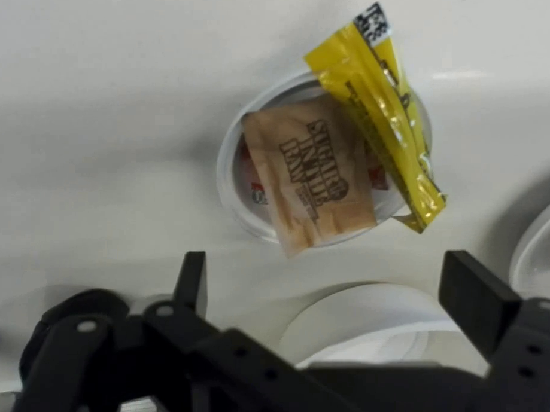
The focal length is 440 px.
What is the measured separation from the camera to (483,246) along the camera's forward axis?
27.1 cm

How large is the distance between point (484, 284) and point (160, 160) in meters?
0.13

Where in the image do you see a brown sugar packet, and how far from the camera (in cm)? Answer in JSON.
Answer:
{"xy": [313, 171], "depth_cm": 17.9}

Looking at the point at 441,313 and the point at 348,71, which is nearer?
the point at 348,71

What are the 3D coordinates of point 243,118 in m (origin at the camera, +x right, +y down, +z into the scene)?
(-0.013, -0.035, 0.174)

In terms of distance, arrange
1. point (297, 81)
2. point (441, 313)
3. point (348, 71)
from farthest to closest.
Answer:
point (441, 313) > point (297, 81) > point (348, 71)

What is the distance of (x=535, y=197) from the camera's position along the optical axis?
9.95 inches

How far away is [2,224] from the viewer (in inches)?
7.81

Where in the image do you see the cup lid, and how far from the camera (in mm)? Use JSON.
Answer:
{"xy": [227, 171], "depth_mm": 199}

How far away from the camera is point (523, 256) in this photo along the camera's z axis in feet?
0.85

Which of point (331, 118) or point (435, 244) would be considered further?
point (435, 244)

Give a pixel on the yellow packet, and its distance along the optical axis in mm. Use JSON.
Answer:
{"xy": [379, 120], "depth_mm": 165}

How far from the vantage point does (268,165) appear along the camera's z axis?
17.6 centimetres

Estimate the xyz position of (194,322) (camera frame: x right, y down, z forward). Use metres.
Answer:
(-0.020, 0.029, 0.107)

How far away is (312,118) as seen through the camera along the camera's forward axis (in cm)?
17.2

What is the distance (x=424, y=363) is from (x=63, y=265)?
0.19 m

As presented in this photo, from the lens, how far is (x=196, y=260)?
14.4 cm

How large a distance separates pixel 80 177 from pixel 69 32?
6.4 centimetres

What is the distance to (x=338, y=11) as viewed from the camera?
16.6 centimetres

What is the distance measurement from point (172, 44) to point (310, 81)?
0.06 meters
